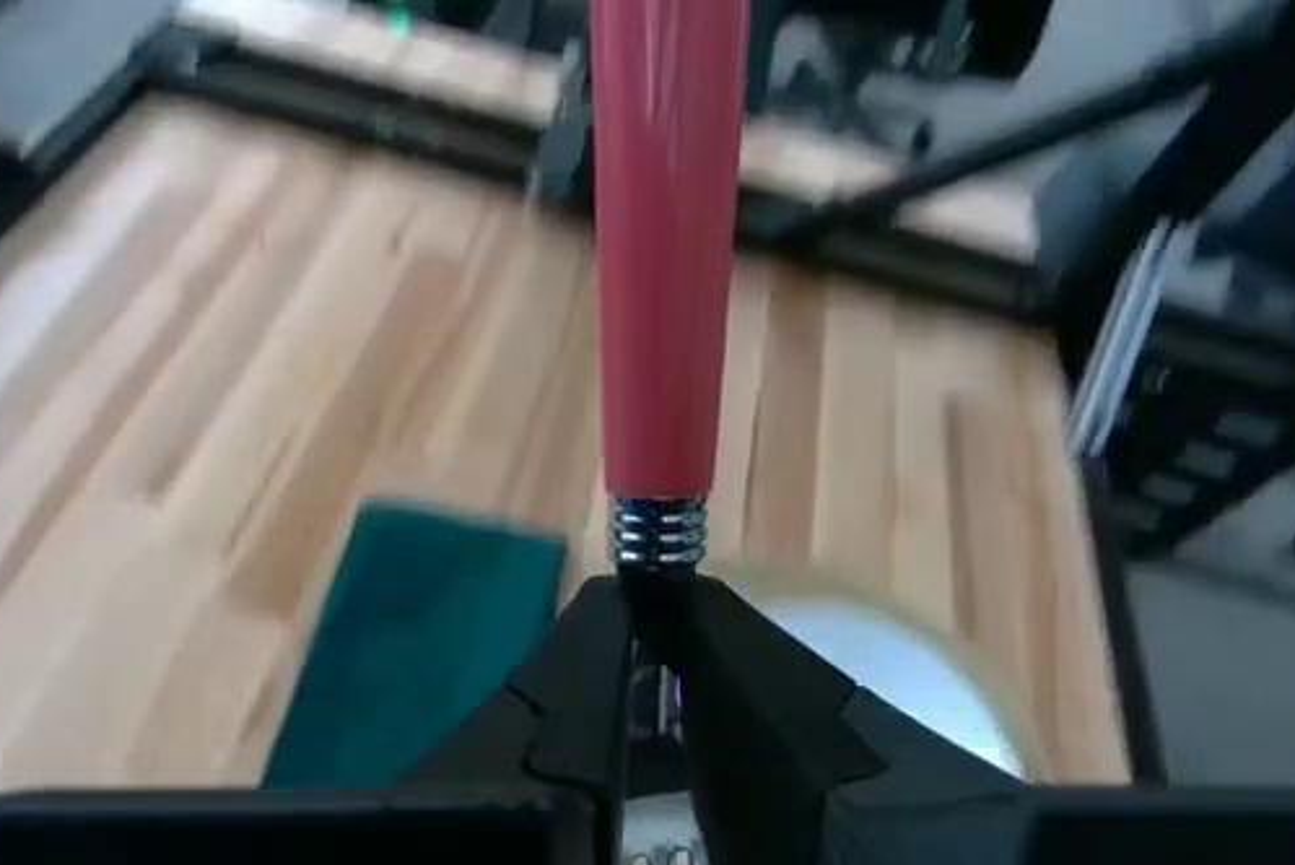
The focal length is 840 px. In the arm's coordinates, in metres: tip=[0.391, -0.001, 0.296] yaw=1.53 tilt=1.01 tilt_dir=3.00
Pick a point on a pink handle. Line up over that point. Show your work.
Pink handle: at (668, 42)
Going straight down, the gripper lands at: (667, 621)
Error right in the image: about -0.012 m
Error up in the image: about 0.030 m
Image right, in the arm's axes = (cos(yaw), sin(yaw)) = (cos(1.53), sin(1.53)) = (0.041, 0.999)
Image up, in the arm's axes = (-sin(yaw), cos(yaw)) = (-0.999, 0.041)
Move = error right * image right + error up * image up = -0.012 * (0.041, 0.999) + 0.030 * (-0.999, 0.041) = (-0.030, -0.011) m
New position = tip + move = (0.391, -0.001) + (-0.030, -0.011) = (0.361, -0.012) m
Distance to move = sqrt((-0.030)^2 + (-0.011)^2) = 0.032 m
Lined up to begin with (within 0.02 m)? 0.032 >= 0.02, so no
